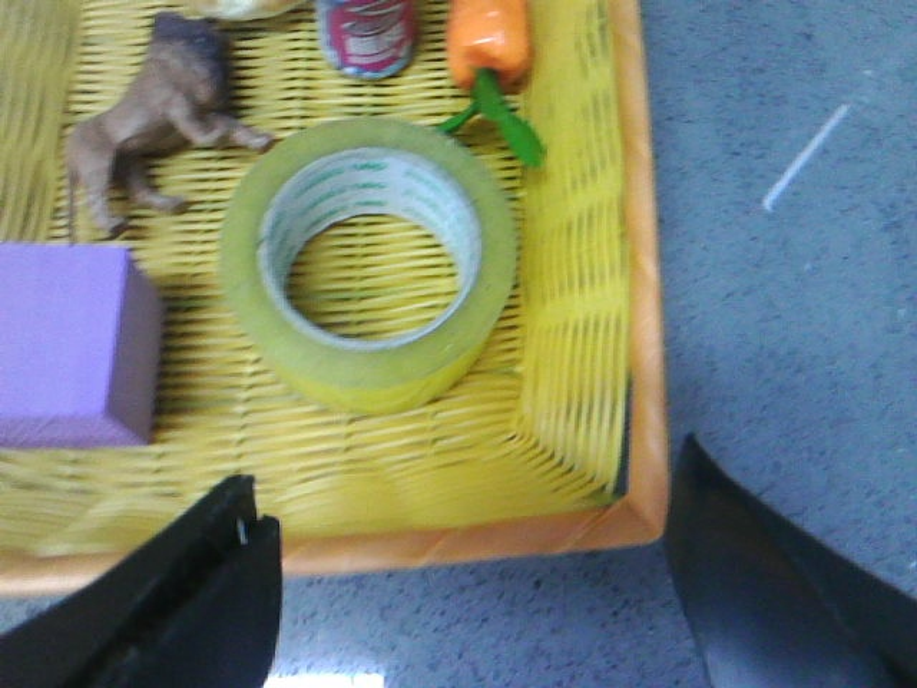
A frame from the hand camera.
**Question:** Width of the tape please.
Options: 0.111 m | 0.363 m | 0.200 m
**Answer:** 0.111 m

